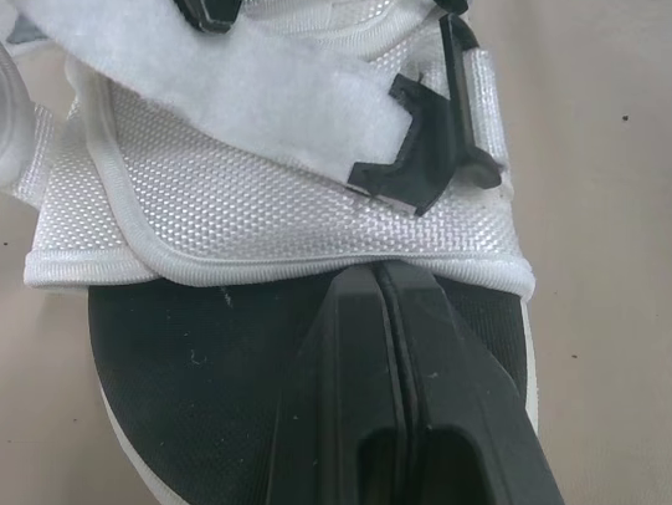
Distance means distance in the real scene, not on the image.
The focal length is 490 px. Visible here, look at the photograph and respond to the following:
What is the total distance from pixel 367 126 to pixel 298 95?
0.59 inches

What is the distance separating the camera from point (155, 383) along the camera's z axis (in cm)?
10.4

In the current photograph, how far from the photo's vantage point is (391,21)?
0.109 m

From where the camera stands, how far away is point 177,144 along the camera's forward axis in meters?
0.111

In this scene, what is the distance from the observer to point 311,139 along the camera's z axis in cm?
9.9

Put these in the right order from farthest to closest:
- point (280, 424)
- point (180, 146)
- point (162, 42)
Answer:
point (180, 146)
point (162, 42)
point (280, 424)

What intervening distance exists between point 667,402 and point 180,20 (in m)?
0.144

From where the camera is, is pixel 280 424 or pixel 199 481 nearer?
pixel 280 424

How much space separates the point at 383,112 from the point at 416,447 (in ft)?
0.219

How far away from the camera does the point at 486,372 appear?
0.063m

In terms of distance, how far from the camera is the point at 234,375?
0.325 ft

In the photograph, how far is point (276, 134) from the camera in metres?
0.100

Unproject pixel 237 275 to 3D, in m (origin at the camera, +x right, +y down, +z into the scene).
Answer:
(-0.021, 0.005, 0.103)

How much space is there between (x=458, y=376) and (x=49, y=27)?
75mm

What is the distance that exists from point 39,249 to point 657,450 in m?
0.159

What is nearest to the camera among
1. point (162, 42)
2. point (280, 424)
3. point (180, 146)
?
point (280, 424)

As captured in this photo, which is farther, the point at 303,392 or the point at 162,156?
the point at 162,156

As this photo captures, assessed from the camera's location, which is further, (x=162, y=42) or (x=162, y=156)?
(x=162, y=156)

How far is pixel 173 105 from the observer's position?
0.293 ft

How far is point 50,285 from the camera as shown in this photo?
0.114 metres

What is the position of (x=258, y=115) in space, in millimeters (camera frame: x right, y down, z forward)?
(-15, -28, 98)

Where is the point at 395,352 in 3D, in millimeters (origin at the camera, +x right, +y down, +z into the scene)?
(8, 13, 65)
